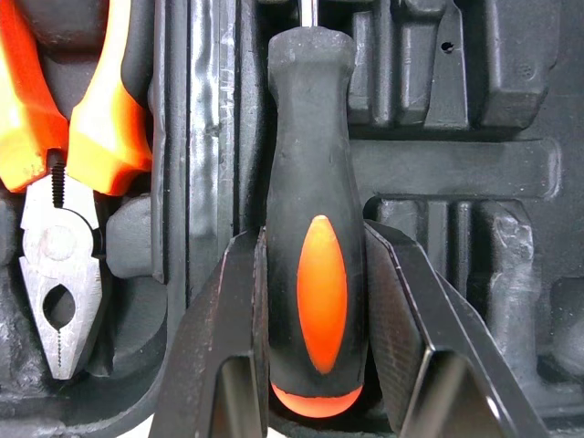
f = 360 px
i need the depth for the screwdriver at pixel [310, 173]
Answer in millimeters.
That's 80 millimetres.
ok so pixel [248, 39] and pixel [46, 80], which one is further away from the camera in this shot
Pixel [46, 80], by depth.
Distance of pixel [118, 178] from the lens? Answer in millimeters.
The depth is 109 millimetres.
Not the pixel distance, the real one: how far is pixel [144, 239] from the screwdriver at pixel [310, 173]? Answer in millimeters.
53 millimetres or so.
